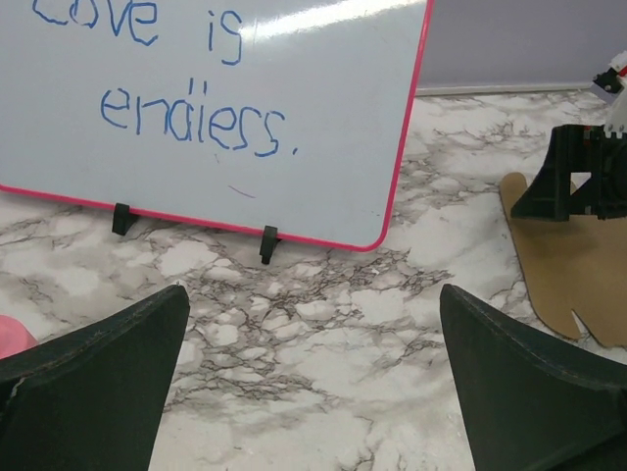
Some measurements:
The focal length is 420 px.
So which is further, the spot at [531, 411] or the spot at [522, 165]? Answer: The spot at [522, 165]
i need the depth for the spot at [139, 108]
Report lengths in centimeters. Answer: 42.6 centimeters
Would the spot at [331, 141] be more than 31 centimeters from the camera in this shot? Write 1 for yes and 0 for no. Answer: 1
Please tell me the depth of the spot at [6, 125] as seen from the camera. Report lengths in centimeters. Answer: 43.3 centimeters
